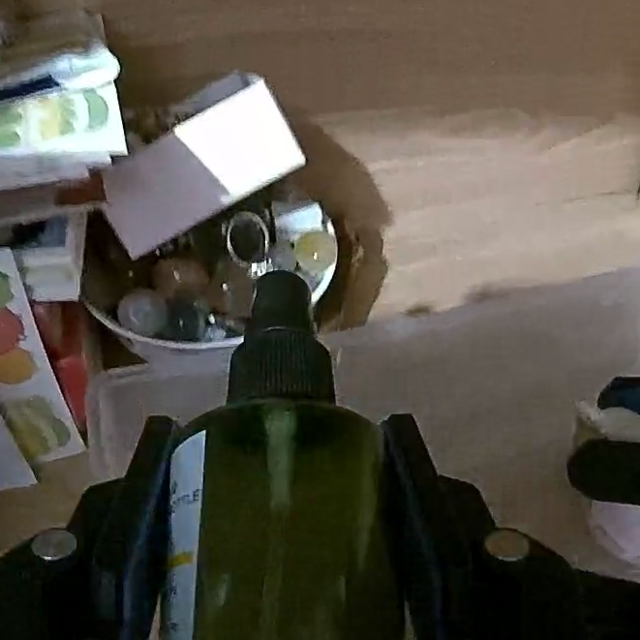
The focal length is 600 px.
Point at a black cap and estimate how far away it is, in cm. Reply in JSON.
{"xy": [281, 361], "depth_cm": 11.2}
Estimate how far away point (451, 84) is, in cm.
28.8
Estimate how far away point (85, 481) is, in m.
0.218
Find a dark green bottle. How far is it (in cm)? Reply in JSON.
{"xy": [281, 606], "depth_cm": 7.2}
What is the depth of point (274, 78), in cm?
26.1
